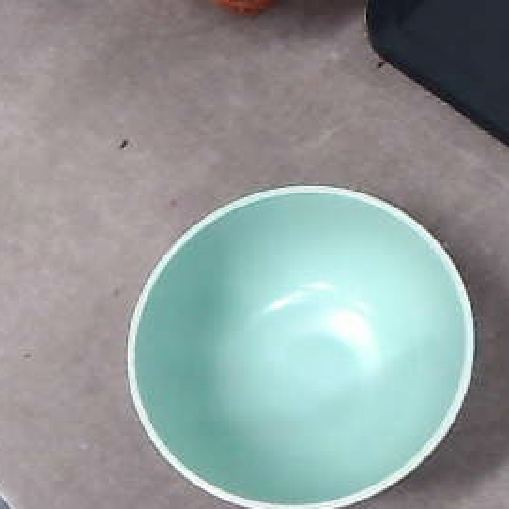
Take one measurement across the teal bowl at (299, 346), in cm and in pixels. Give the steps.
True span ≈ 11.8 cm
Edges: (128, 349), (472, 349)
Apparent span = 472 - 128 = 344 px
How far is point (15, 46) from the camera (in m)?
0.446
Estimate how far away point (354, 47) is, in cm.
38.6
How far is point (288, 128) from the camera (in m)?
0.384
